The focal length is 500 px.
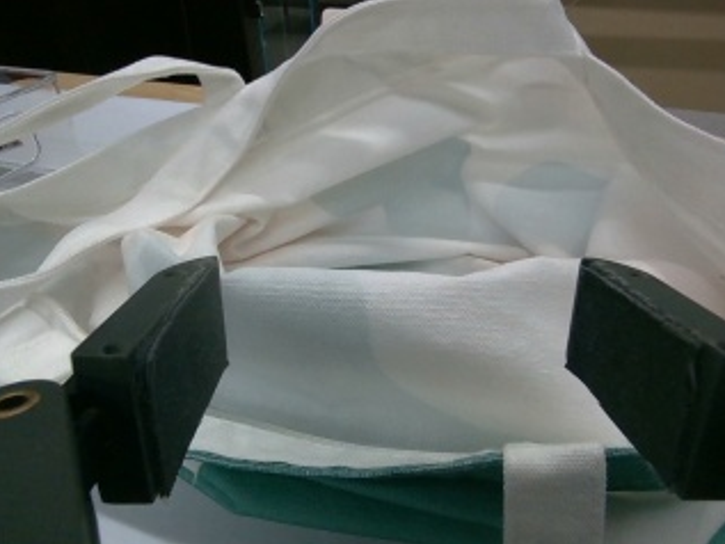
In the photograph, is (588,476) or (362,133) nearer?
(588,476)

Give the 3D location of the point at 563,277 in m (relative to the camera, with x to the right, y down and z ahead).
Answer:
(0.062, 0.002, 0.151)

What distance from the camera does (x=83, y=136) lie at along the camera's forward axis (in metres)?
0.448

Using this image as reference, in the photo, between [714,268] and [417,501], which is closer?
[417,501]

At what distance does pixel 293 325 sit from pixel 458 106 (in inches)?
6.01

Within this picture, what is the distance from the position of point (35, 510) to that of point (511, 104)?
9.57 inches

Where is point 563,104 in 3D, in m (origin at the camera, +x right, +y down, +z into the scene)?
(0.094, -0.079, 0.230)

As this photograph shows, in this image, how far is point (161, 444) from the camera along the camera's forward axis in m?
0.074

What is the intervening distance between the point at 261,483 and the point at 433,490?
5.7 cm

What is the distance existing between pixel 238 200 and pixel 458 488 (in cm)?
16.4

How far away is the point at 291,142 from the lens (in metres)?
0.250

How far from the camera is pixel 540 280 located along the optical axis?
5.94 inches

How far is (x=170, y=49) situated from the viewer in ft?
4.521

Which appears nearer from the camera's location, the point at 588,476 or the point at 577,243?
the point at 588,476

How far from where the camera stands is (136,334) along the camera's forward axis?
0.239 feet

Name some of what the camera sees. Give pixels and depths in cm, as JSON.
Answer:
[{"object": "white strap", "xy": [554, 488], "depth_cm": 11.9}]

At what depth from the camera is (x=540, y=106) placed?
0.236 meters

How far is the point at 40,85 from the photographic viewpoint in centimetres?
31.1
